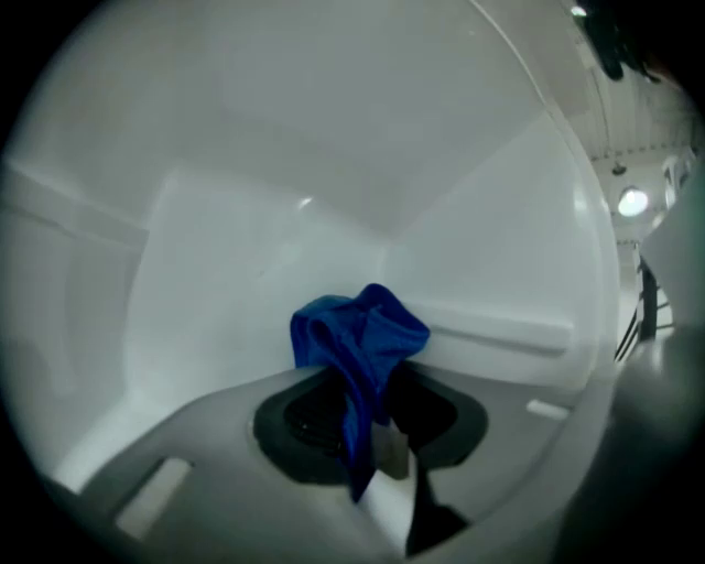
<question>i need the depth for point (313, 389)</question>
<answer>That's 7.3 centimeters.</answer>
